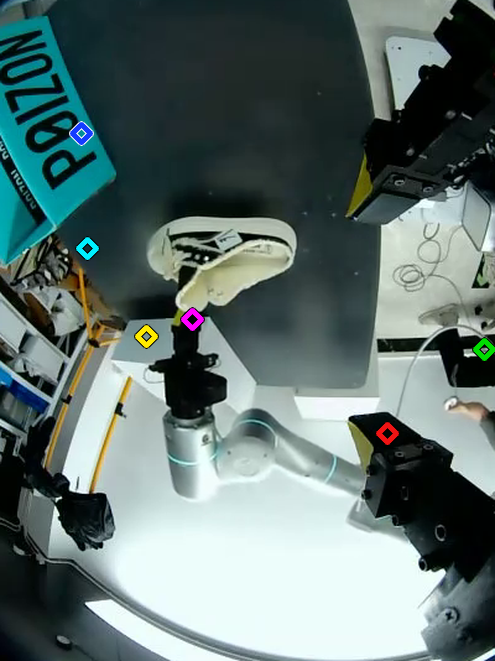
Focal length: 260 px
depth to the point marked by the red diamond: 8.7 centimetres.
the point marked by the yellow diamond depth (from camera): 66.0 centimetres.
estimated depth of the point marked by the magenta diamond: 42.2 centimetres.
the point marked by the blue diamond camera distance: 24.6 centimetres.
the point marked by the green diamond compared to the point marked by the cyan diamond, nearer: The point marked by the cyan diamond.
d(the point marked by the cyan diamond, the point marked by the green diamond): 226.9 centimetres.
